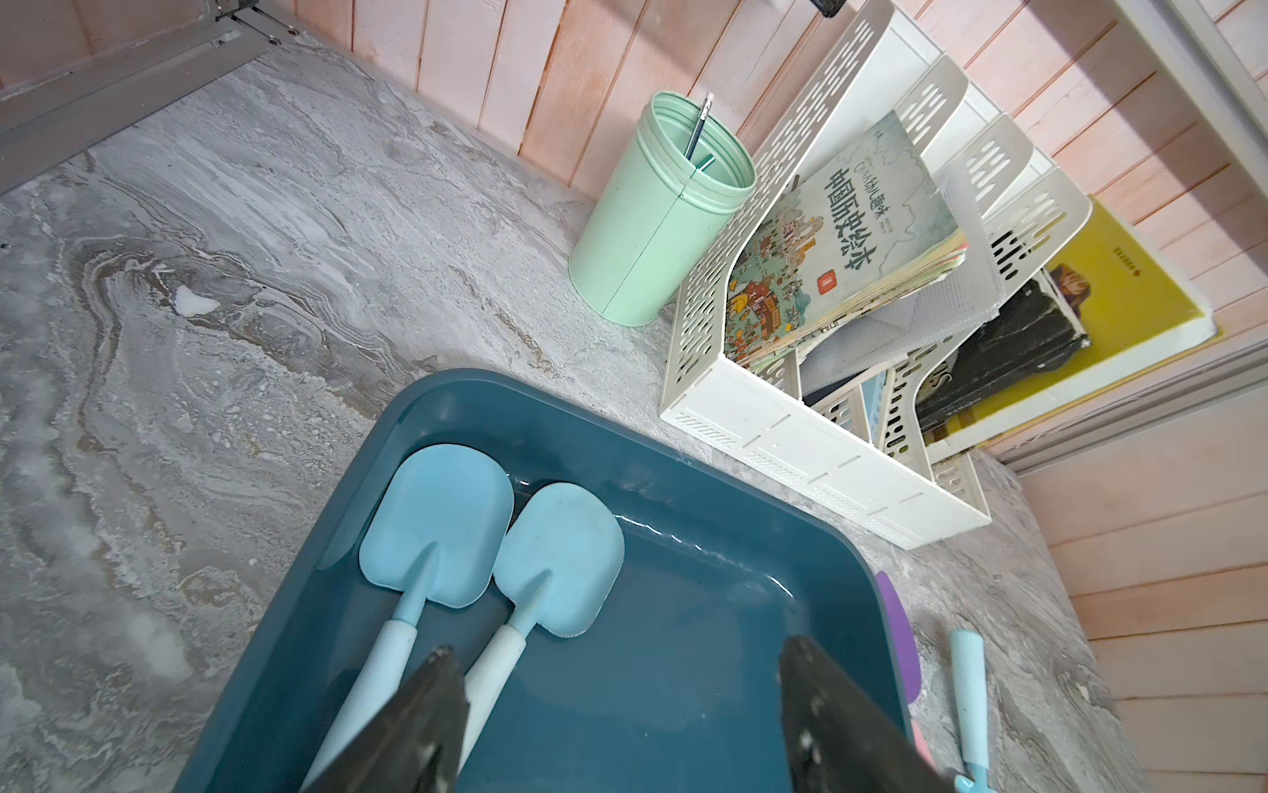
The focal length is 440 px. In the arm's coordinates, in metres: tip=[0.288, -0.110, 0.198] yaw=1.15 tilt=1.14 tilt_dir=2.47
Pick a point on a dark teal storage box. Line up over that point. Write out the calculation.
Dark teal storage box: at (636, 706)
Spot straight below the gripper: (453, 706)
Error right in the picture ≈ 0.108 m
Error up in the picture ≈ 0.002 m
Picture right, in the arm's axes = (cos(yaw), sin(yaw)) = (cos(1.15), sin(1.15)) = (0.408, 0.913)
Picture up, in the arm's axes = (-sin(yaw), cos(yaw)) = (-0.913, 0.408)
Move = error right × picture right + error up × picture up = 0.108 × (0.408, 0.913) + 0.002 × (-0.913, 0.408) = (0.042, 0.099) m
Target = tip + move = (0.288, -0.110) + (0.042, 0.099) = (0.330, -0.011) m
Distance to move = √(0.042² + 0.099²) = 0.108 m
Lined up before moving (within 0.02 m)? 0.108 ≥ 0.02, so no
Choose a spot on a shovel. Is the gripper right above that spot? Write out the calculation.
Shovel: at (561, 554)
Spot straight below the gripper: (453, 706)
Error right in the picture ≈ 0.047 m
Error up in the picture ≈ 0.076 m
Picture right, in the arm's axes = (cos(yaw), sin(yaw)) = (cos(1.15), sin(1.15)) = (0.408, 0.913)
Picture up, in the arm's axes = (-sin(yaw), cos(yaw)) = (-0.913, 0.408)
Move = error right × picture right + error up × picture up = 0.047 × (0.408, 0.913) + 0.076 × (-0.913, 0.408) = (-0.050, 0.074) m
Target = tip + move = (0.288, -0.110) + (-0.050, 0.074) = (0.238, -0.036) m
Distance to move = √((-0.050)² + 0.074²) = 0.089 m
Lined up (within 0.02 m)? 0.089 ≥ 0.02, so no
